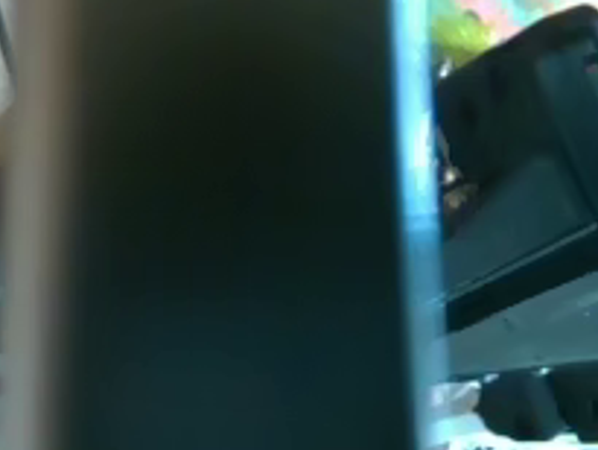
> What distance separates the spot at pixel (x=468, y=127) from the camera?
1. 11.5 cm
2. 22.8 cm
2
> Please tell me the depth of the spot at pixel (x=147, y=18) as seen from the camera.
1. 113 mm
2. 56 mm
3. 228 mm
2
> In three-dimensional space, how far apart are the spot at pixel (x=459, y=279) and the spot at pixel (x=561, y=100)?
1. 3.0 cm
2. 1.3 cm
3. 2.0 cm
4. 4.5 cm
4
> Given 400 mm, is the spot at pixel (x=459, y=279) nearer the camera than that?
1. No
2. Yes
2
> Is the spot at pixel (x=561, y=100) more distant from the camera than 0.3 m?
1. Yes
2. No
2
